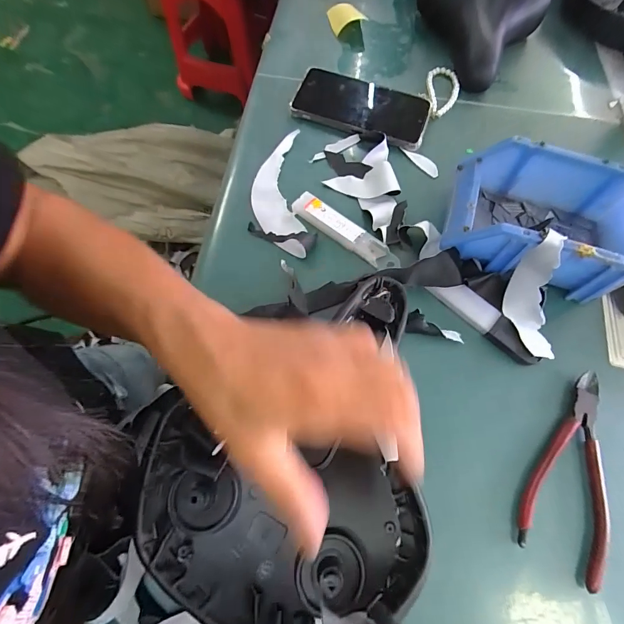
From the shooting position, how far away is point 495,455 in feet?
1.030

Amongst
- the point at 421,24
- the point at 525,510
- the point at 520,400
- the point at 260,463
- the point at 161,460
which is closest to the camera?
the point at 260,463

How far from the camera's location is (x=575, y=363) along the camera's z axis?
0.327 m

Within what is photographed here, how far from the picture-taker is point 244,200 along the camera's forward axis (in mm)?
405

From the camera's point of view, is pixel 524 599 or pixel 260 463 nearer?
pixel 260 463

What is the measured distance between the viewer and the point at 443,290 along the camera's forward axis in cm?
34.9

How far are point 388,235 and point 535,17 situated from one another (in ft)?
1.480

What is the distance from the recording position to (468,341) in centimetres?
33.9

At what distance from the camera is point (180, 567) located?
0.836 feet

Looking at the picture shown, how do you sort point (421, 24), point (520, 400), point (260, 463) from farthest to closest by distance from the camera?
point (421, 24)
point (520, 400)
point (260, 463)

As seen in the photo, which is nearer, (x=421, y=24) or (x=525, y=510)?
(x=525, y=510)

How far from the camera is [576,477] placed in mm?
306

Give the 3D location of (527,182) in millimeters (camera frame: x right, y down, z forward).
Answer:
(236, -142, 375)

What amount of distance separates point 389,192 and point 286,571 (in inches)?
13.05

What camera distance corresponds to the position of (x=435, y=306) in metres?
0.349

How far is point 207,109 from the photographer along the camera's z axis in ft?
5.222

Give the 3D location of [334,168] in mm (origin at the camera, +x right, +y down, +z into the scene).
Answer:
(27, -169, 418)

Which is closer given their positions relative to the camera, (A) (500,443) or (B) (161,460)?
(B) (161,460)

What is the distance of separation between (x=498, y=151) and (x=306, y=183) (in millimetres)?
205

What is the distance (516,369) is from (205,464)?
265 mm

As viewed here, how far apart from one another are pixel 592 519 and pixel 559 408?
8.3 centimetres

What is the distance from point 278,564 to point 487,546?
0.160 metres

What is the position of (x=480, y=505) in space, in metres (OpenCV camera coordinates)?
(0.136, 0.151, 0.306)
